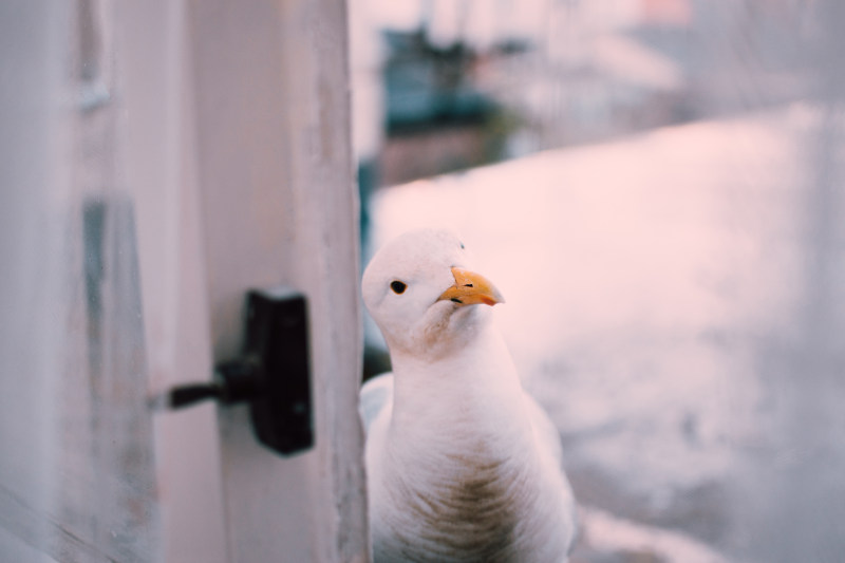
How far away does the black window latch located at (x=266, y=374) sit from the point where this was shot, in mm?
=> roughly 456 mm
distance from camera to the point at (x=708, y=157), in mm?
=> roughly 473 mm
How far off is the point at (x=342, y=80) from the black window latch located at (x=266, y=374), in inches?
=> roughly 5.8 in
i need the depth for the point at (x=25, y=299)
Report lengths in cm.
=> roughly 52.9 cm
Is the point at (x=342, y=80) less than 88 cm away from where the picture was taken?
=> yes
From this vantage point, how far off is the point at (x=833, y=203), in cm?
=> roughly 45.3 cm
